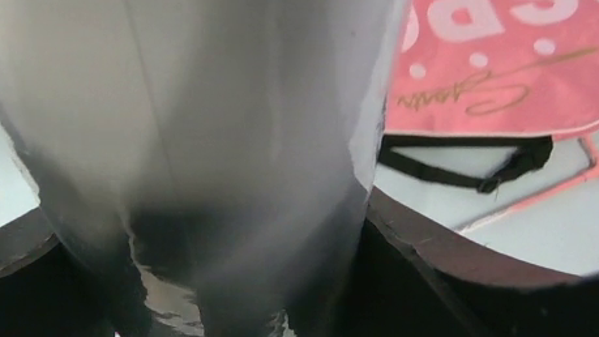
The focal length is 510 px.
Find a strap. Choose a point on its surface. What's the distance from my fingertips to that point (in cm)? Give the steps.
Where the fingertips would meet: at (226, 168), depth ≈ 14.9 cm
Strap: at (533, 152), depth ≈ 49.8 cm
Ahead = object depth - fingertip depth = 49.8 - 14.9 = 34.9 cm
Right of the fingertips ≈ 30.0 cm
Down from the fingertips ≈ 2.4 cm
Distance = √(ahead² + right² + down²) = √(34.9² + 30.0² + 2.4²) = 46.1 cm
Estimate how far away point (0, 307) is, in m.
0.063
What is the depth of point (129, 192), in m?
0.067
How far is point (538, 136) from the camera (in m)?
0.494
